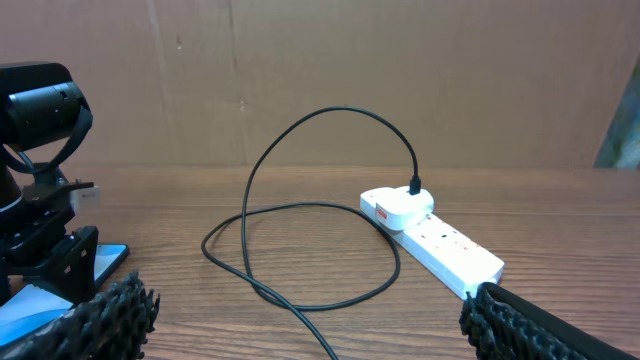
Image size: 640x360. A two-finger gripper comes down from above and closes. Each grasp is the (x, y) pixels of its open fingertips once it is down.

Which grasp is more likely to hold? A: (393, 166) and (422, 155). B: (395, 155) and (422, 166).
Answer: A

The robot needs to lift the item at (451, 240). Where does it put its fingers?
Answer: [[394, 170], [433, 169]]

